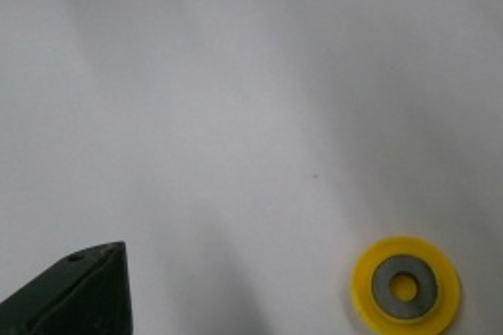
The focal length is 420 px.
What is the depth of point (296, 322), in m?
0.123
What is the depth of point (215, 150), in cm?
14.3
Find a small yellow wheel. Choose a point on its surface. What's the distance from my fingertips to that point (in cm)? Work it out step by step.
Where the fingertips would meet: at (318, 250), depth ≈ 11.2 cm
Small yellow wheel: at (405, 275), depth ≈ 12.0 cm
Ahead = object depth - fingertip depth = 12.0 - 11.2 = 0.8 cm
Right of the fingertips ≈ 2.5 cm
Down from the fingertips ≈ 0.8 cm
Total distance = √(ahead² + right² + down²) = √(0.8² + 2.5² + 0.8²) = 2.7 cm
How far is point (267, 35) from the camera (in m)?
0.155
